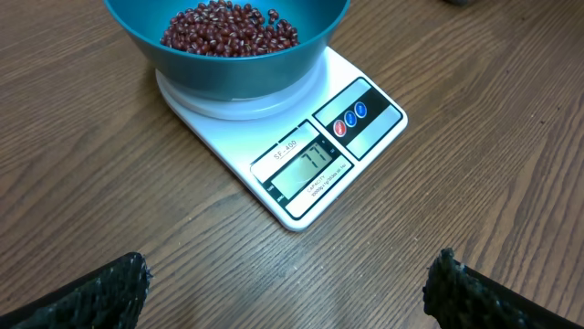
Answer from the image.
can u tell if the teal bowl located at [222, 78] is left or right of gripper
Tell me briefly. It's left for the teal bowl.
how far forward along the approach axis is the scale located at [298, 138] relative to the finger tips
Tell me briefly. Around 155mm forward.
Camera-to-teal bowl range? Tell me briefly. Around 182mm.
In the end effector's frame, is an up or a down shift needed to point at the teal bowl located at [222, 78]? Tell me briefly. It's up in the gripper's frame.
